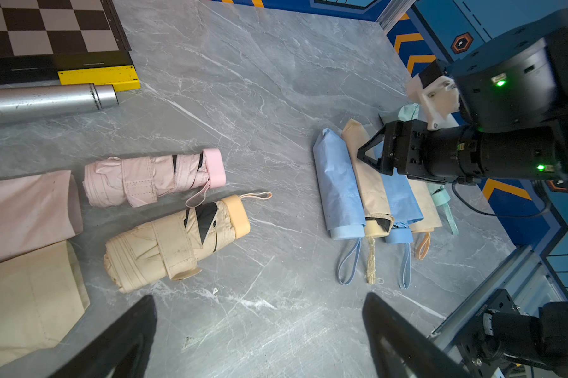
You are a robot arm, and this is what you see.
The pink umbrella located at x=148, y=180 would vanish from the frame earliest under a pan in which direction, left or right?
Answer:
right
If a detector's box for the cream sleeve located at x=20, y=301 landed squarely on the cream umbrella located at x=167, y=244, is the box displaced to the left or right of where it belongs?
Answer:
right
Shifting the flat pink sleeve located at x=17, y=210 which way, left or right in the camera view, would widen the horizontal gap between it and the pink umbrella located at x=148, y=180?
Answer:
left
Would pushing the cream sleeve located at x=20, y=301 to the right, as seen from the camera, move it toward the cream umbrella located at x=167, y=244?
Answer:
yes
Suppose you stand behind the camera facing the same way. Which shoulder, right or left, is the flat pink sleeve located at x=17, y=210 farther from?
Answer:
right
